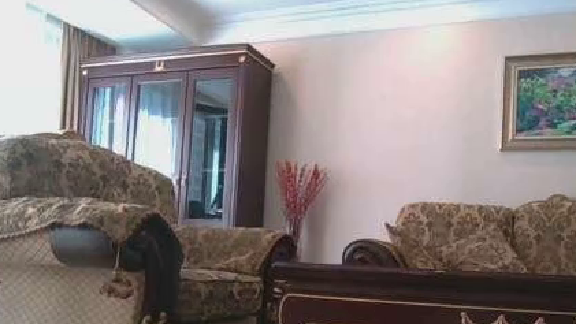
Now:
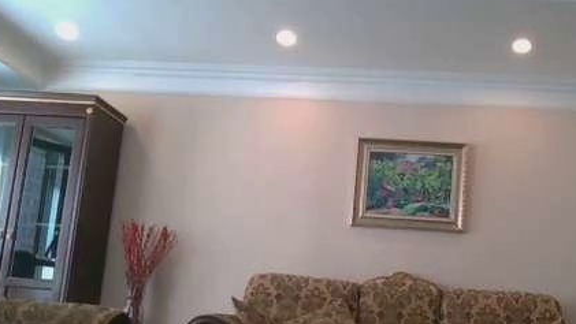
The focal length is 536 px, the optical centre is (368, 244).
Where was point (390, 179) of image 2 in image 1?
[542, 98]
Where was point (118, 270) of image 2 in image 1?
[276, 210]
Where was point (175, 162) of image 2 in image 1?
[322, 102]
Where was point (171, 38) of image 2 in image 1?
out of view
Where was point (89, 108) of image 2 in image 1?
[242, 56]
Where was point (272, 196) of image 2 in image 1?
[418, 126]
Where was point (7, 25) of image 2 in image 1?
out of view
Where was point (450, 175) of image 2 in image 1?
out of view
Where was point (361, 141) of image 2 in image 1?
[508, 60]
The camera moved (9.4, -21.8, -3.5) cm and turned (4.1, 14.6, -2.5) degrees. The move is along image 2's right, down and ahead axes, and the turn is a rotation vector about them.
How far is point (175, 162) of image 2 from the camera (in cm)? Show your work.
Match in image 1: (322, 102)
Lens distortion: small
Corrected for the turn = (322, 102) rotated by (-4.1, -14.6, 2.5) degrees = (186, 131)
Disparity in y = 131 − 162 = -31 px
Pixels from centre = 131 − 244 = -113 px
Depth = (focal length × move down − pixels from centre × move ahead) ÷ disparity = (536 × (-21.8) − (-113) × (-3.5)) ÷ (-31) = (-11684.8 − 395.5) ÷ (-31) = -12080.3 ÷ (-31) = 389.7 cm
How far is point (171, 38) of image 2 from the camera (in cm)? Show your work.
Match in image 1: out of view, so can't triangulate
Depth ≈ 359.7 cm
